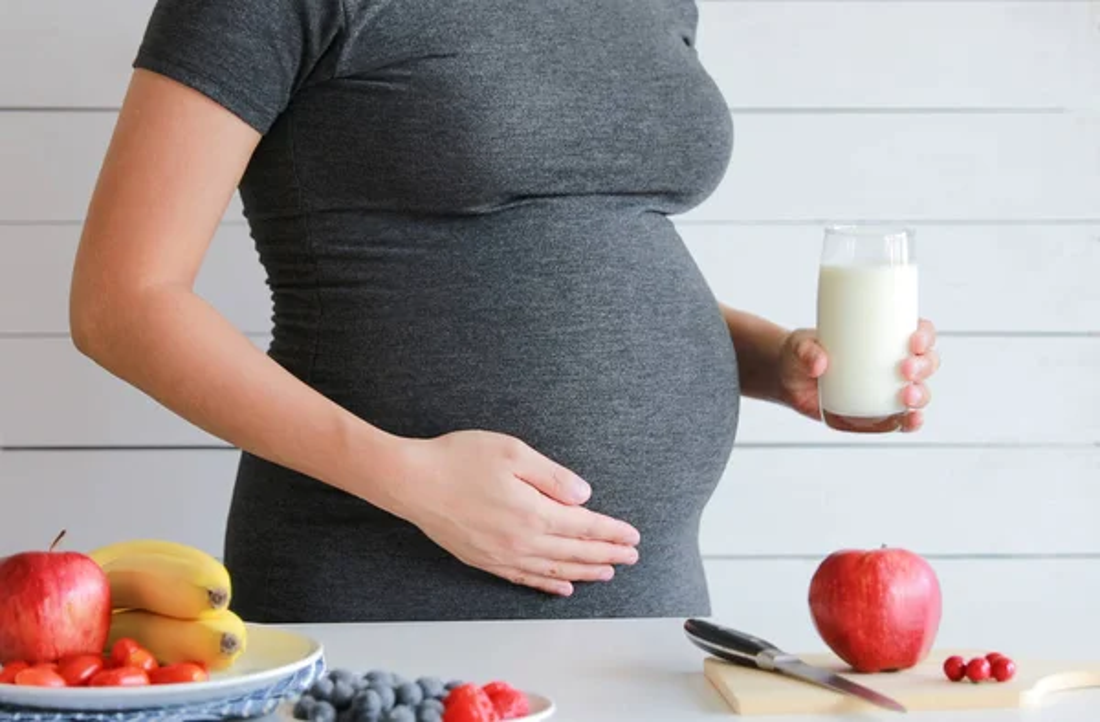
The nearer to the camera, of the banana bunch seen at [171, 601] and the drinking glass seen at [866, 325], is the banana bunch.
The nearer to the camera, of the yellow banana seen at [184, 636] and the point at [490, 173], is the yellow banana seen at [184, 636].
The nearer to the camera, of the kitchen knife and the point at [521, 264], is the kitchen knife.
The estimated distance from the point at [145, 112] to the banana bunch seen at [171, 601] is 0.43 m.
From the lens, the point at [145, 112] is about 1.59 m away.
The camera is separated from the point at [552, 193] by 1.70 m.
